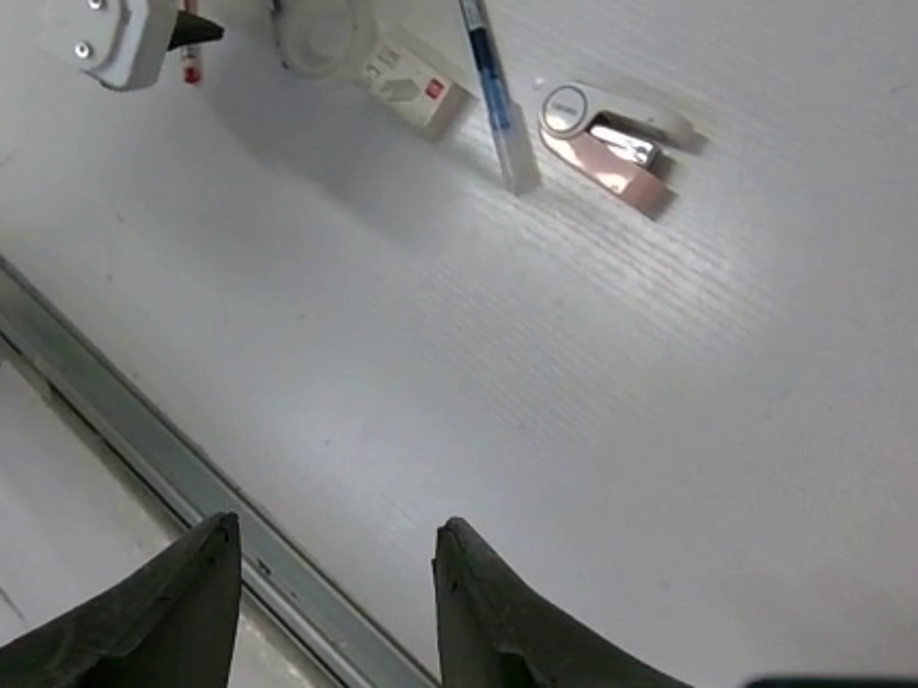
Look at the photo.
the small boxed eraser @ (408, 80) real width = 34 millimeters
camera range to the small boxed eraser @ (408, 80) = 431 millimeters
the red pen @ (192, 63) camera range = 519 millimeters
